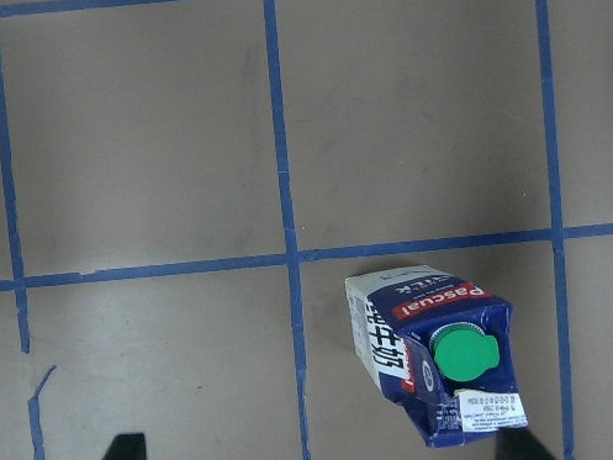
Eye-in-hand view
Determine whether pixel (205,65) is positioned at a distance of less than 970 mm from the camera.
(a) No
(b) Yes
b
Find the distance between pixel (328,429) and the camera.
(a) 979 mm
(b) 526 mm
b
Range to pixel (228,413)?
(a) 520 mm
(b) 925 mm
a
